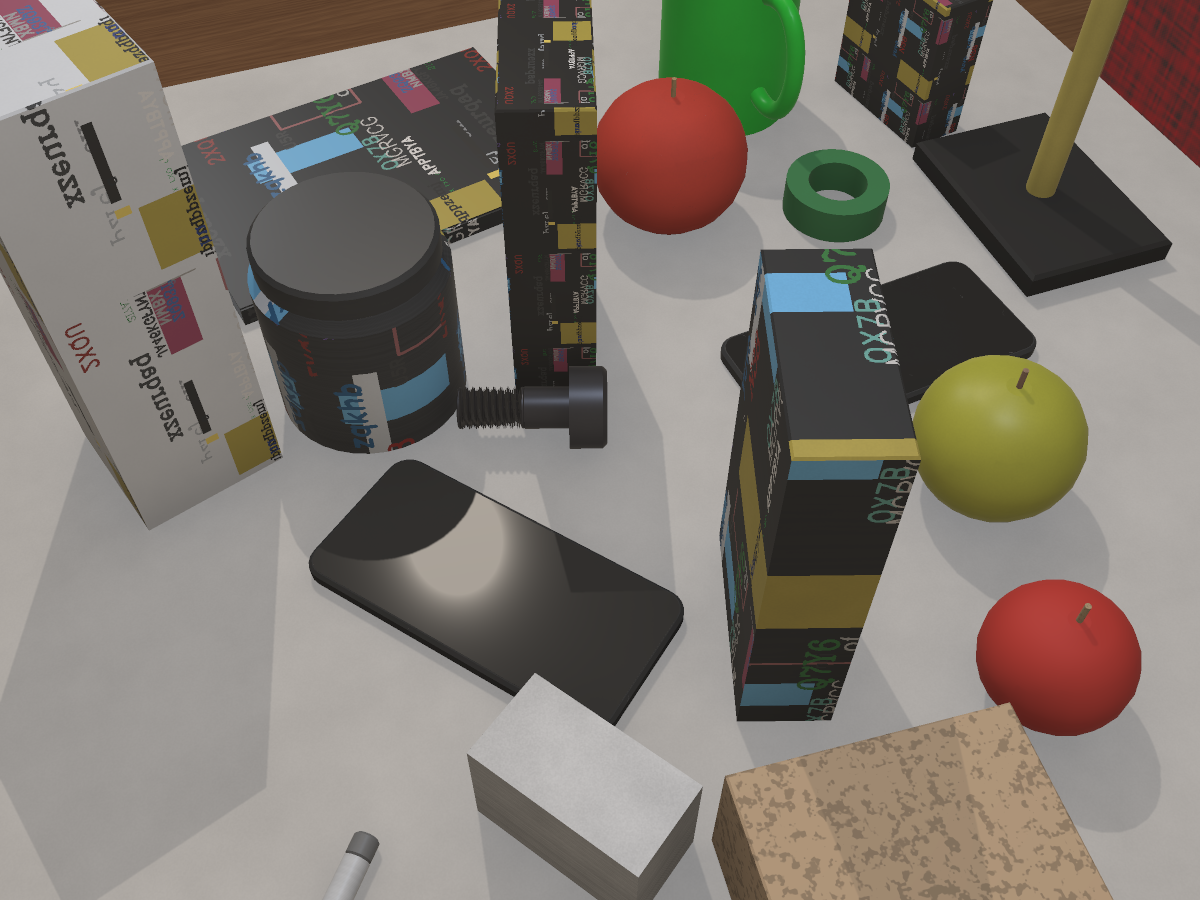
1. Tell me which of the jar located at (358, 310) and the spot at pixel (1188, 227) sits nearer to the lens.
The jar located at (358, 310).
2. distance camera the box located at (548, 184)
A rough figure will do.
48 cm.
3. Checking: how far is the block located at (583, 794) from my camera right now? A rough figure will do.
40 cm.
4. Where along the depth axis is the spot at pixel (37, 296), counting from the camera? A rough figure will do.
42 cm.
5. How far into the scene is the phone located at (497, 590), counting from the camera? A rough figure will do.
50 cm.
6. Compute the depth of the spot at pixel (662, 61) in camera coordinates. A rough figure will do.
70 cm.
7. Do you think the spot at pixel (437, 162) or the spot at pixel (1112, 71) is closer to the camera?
The spot at pixel (437, 162).
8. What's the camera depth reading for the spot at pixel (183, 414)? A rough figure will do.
50 cm.
